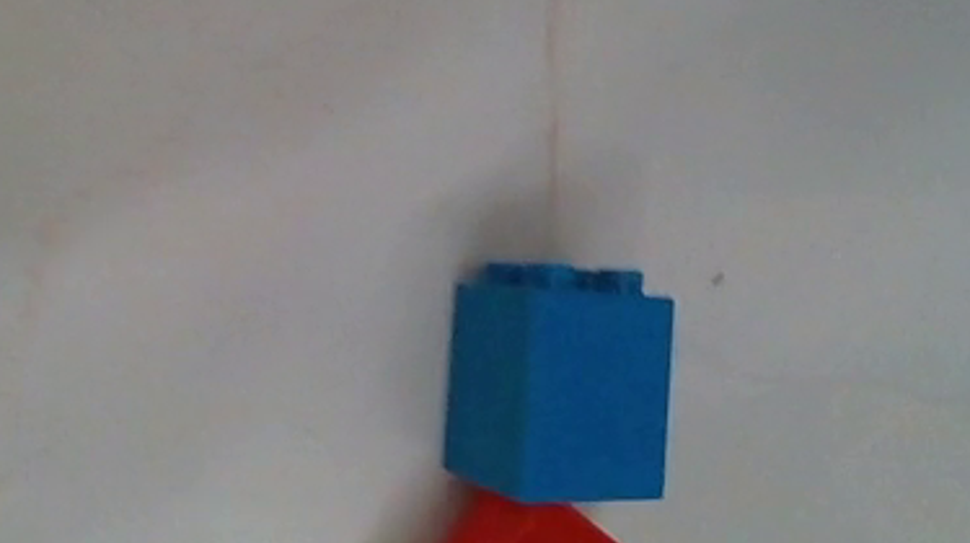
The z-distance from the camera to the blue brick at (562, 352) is 18.3 cm.
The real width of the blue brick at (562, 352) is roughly 4.2 cm.
